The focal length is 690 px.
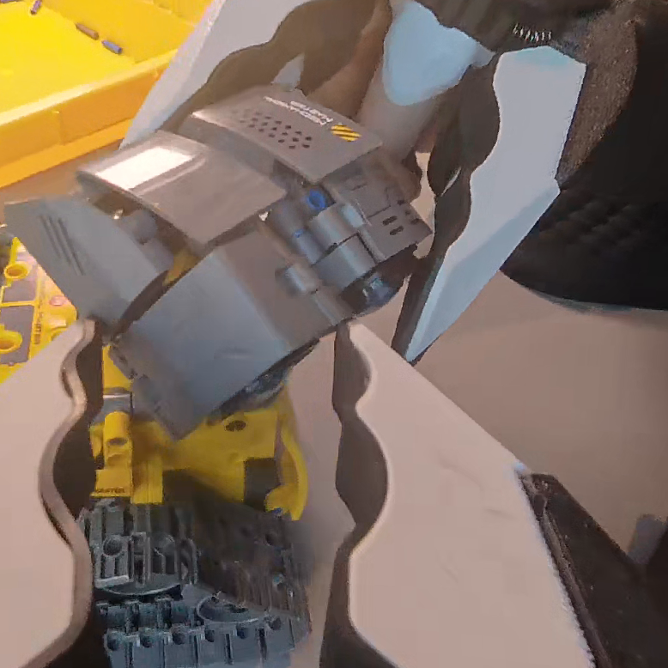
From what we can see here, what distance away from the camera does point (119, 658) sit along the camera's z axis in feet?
0.719

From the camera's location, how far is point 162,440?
18.6cm

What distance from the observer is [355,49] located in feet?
0.726

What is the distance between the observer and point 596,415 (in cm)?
35.6

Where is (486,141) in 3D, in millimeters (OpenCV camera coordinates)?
(38, -50, 199)

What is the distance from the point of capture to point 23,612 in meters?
0.067

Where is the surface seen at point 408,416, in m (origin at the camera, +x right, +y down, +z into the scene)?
(0.010, 0.013, 0.108)

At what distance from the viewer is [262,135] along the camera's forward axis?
161 mm

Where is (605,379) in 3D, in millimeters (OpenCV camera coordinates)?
(131, 26, 372)

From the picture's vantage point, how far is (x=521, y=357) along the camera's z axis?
377mm

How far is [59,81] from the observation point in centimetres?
53.0

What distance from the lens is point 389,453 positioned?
0.099 metres
